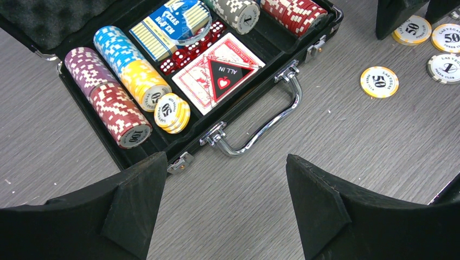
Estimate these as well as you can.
Q: Figure out whether the case handle lies left or right of the hand.
A: Left
Q: How far away does the case handle sit from the point where this was shot?
A: 238 millimeters
